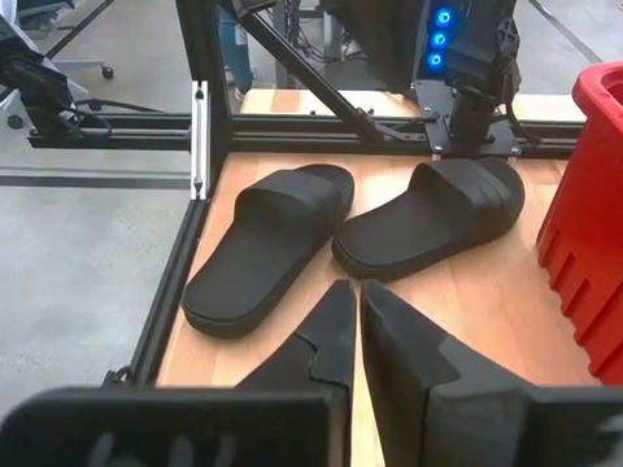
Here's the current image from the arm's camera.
The spot at pixel 527,167 and the black slides @ 434,221 are 21.5 cm apart.
Between the spot at pixel 13,356 and the black slides @ 434,221, the greater distance from the camera belongs to the spot at pixel 13,356.
In terms of distance to the camera, between the spot at pixel 49,343 and the spot at pixel 127,125 the larger belongs to the spot at pixel 49,343.
